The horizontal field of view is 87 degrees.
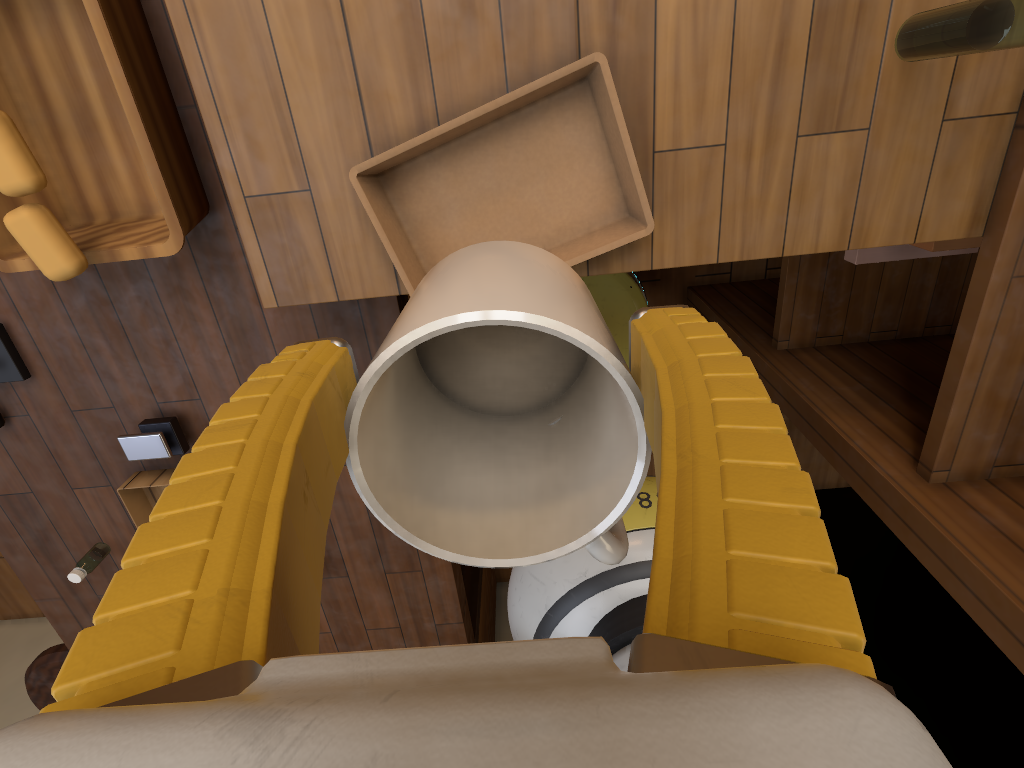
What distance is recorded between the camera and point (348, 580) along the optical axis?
1.155m

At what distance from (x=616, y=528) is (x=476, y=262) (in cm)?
11.4

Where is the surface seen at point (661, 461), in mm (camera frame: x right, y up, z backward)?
(26, -14, -95)

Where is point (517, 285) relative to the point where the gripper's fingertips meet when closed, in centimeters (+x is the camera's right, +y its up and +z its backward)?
(0.8, 2.4, 0.9)

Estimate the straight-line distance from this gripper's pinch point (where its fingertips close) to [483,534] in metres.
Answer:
0.060

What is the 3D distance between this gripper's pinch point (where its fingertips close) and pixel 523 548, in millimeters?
62

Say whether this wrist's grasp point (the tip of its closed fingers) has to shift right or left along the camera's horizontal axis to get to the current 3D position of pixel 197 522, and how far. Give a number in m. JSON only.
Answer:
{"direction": "left", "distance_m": 0.045}

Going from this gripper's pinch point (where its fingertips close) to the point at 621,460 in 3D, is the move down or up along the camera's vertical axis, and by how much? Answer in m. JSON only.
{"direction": "down", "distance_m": 0.030}

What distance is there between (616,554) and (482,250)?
0.402ft

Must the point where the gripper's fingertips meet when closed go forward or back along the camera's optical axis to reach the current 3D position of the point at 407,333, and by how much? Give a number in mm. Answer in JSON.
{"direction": "back", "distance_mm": 28}

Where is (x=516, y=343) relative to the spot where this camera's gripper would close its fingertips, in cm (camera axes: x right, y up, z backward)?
(0.8, 1.3, -6.9)

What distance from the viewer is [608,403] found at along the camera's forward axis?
0.197 metres

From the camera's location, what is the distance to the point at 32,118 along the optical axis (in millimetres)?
747

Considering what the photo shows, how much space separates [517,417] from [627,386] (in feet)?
0.366

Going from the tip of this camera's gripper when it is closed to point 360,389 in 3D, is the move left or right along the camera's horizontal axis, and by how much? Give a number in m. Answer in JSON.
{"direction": "left", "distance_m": 0.035}

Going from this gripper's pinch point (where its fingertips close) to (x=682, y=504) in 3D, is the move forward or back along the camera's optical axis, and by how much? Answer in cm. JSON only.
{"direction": "back", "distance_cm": 8.6}

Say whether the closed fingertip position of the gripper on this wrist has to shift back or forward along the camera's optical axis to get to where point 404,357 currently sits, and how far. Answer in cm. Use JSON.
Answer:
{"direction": "forward", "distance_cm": 4.9}

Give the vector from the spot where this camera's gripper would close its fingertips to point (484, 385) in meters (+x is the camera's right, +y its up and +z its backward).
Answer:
(-0.007, -0.006, -0.079)

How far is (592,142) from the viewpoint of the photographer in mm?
604

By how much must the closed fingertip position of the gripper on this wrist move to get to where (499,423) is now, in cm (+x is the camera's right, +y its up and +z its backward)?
(0.0, -2.4, -8.1)
